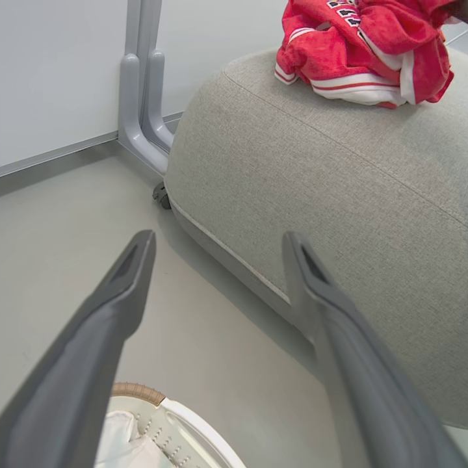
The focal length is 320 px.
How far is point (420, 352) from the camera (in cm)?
35.0
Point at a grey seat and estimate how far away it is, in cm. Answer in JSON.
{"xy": [377, 228], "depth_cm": 33.3}
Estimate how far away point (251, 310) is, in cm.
56.0
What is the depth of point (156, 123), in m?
0.733
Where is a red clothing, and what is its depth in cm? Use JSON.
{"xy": [359, 51], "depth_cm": 34.4}
